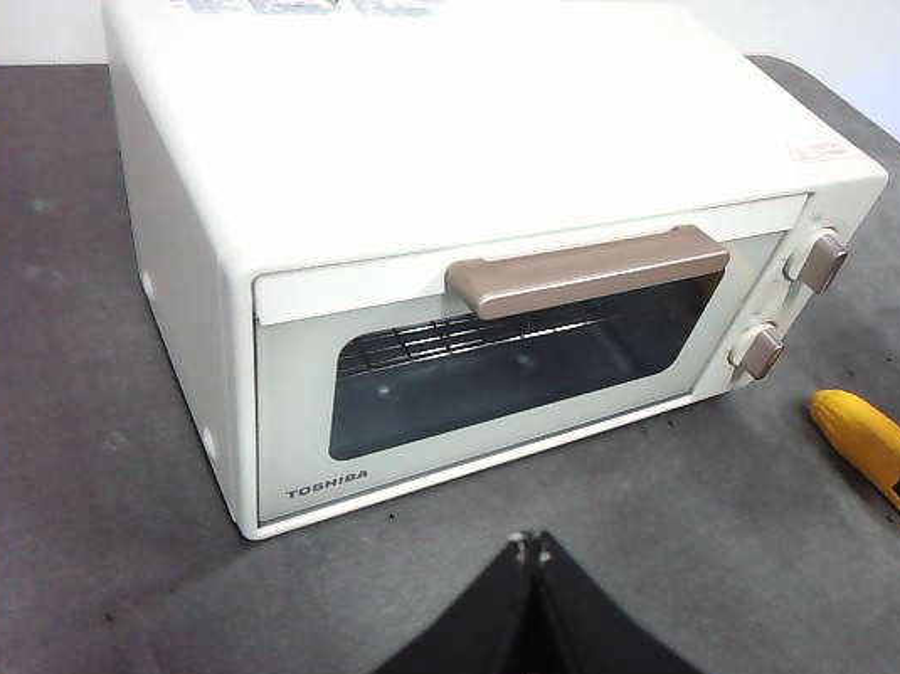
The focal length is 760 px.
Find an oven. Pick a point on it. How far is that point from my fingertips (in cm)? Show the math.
Where the fingertips would meet: at (538, 587), depth ~ 12.3 cm
Oven: at (487, 252), depth ~ 30.5 cm
Ahead = object depth - fingertip depth = 30.5 - 12.3 = 18.2 cm
Right of the fingertips ~ -1.9 cm
Down from the fingertips ~ -9.0 cm
Straight-line distance = sqrt(ahead**2 + right**2 + down**2) = sqrt(18.2**2 + (-1.9)**2 + (-9.0)**2) = 20.4 cm
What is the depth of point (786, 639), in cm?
45.1
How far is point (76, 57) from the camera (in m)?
0.65
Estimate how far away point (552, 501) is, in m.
0.47
